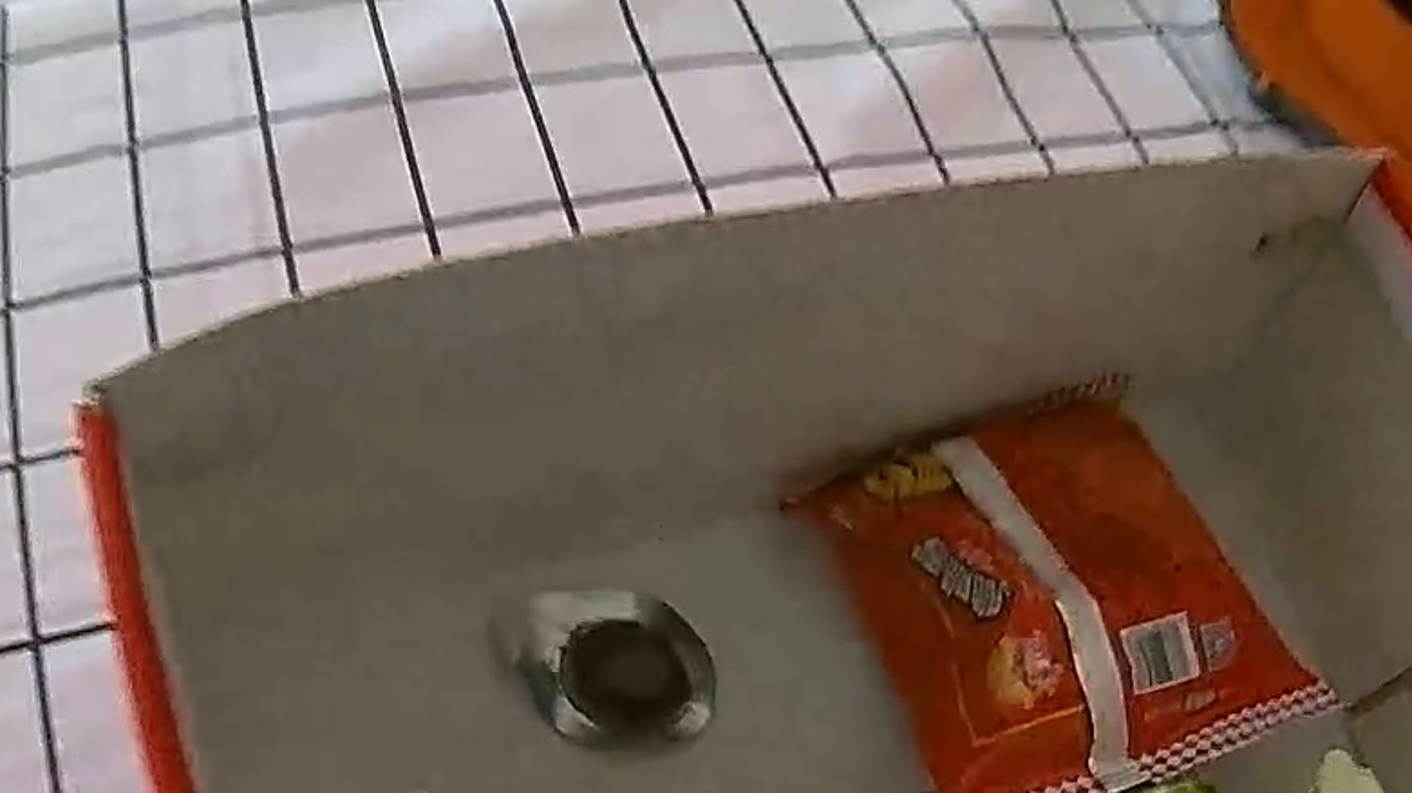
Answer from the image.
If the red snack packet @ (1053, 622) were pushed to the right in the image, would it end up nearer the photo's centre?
No
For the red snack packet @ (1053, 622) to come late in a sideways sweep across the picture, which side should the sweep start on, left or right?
Left
